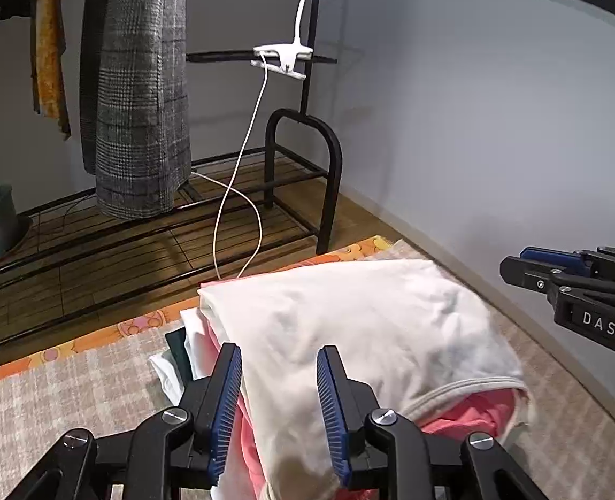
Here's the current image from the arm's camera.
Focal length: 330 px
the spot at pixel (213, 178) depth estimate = 116 centimetres
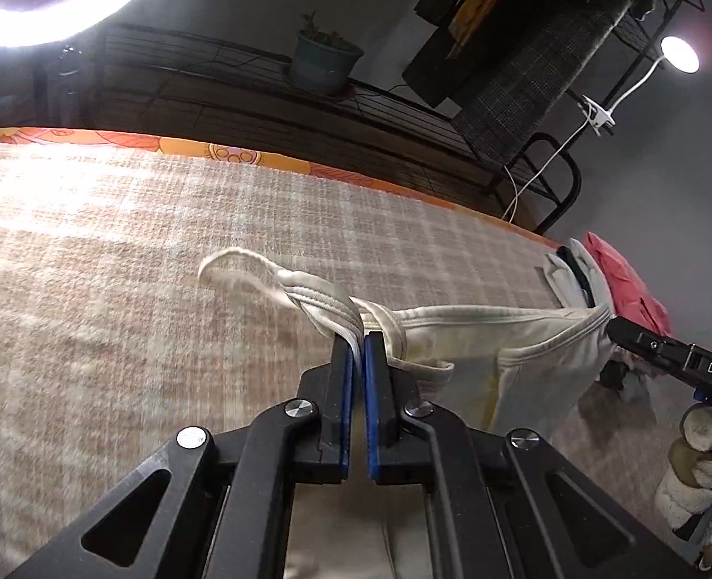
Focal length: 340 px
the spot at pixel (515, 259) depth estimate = 41 centimetres
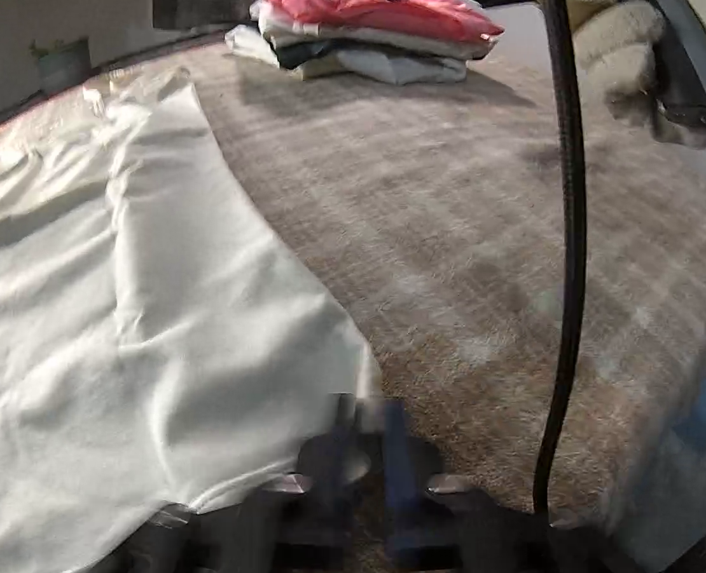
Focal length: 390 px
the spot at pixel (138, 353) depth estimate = 12 centimetres
